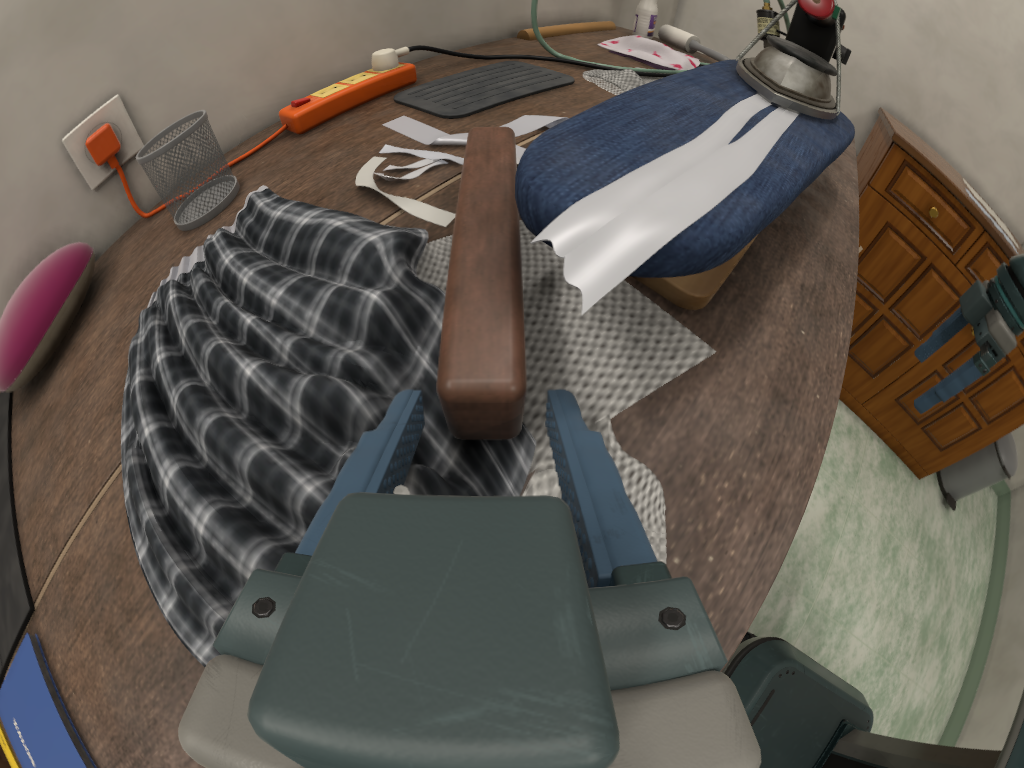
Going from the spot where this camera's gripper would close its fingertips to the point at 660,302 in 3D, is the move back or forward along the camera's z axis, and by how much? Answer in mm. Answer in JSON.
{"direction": "forward", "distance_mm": 67}

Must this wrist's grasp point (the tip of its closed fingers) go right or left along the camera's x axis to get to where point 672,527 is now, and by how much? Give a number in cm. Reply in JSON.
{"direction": "right", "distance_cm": 9.0}

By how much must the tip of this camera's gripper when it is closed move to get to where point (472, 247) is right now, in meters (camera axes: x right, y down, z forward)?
(-0.007, -0.075, 0.010)

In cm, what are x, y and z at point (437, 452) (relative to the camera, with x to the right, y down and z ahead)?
(-3.6, 3.3, 18.5)

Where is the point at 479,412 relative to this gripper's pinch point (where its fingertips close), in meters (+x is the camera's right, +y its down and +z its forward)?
(-0.001, 0.001, -0.014)

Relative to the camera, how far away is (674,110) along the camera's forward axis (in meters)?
0.181

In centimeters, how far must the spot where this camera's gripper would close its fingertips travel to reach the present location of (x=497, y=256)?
7.0

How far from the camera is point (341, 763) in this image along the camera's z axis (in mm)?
18

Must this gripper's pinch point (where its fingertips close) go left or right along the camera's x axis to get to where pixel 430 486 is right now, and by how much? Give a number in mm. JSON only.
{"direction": "left", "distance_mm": 19}

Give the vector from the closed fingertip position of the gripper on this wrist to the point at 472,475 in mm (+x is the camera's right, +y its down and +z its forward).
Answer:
(-7, 32, 9)

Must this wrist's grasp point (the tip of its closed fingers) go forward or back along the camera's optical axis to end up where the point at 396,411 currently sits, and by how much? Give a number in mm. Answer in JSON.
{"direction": "back", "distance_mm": 25}

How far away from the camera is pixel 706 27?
85.0cm

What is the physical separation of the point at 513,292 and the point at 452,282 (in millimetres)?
28

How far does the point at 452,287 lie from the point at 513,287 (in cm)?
2.7

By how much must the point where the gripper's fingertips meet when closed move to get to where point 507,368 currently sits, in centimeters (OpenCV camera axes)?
(1.0, -1.6, -2.1)

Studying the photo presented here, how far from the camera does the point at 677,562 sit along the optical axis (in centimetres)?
16.3

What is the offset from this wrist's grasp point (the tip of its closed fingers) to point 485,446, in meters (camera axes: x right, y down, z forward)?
(-0.001, 0.020, 0.019)

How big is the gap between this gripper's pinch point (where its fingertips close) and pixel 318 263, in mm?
148

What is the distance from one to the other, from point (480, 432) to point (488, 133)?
0.210m

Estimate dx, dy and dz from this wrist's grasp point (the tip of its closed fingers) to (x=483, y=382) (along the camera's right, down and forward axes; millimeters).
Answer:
(1, -11, -24)
